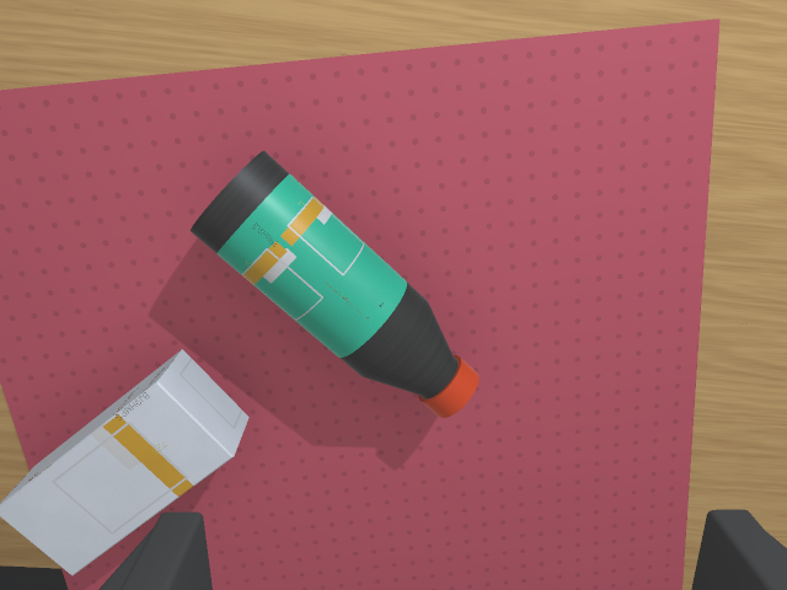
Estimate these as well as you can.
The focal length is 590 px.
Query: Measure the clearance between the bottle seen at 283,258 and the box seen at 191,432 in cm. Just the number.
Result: 6
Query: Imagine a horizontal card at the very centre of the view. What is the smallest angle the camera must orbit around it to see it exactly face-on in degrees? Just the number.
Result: 18
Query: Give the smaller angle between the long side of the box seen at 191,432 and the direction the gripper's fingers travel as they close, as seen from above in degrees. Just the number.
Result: 38
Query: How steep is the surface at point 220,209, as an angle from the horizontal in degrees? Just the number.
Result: 4
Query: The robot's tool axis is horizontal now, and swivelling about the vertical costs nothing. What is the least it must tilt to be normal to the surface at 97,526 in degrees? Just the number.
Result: 90
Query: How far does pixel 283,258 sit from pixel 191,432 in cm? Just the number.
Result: 10
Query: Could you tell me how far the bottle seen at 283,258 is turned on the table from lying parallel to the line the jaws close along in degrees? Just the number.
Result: 44
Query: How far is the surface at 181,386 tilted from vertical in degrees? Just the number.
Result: 0
